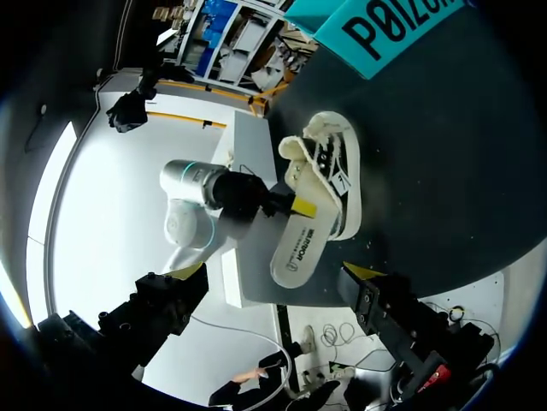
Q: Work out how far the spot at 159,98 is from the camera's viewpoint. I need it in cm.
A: 160.5 cm
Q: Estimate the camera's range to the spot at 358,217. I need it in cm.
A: 28.5 cm
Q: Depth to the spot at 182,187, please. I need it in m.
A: 0.360 m
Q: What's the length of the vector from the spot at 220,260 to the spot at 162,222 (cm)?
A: 64.3 cm
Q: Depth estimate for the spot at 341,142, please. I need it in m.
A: 0.291 m
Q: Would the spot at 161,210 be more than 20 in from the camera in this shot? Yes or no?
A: yes
